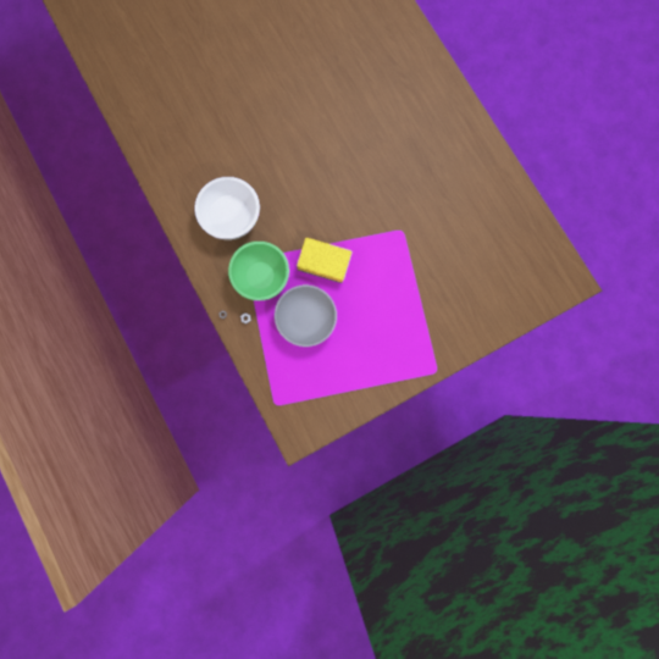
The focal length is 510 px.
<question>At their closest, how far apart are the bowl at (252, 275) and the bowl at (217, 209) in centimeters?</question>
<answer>2.0 centimetres</answer>
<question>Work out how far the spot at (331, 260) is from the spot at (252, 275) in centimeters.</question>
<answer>15.1 centimetres</answer>
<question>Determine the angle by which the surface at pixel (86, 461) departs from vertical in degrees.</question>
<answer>0 degrees</answer>
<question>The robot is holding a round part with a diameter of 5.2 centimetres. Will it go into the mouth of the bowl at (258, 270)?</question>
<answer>Yes</answer>
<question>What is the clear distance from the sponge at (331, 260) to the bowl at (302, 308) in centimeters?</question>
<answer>2.8 centimetres</answer>
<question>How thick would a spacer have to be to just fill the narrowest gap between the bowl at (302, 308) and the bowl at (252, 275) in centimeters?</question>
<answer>0.7 centimetres</answer>
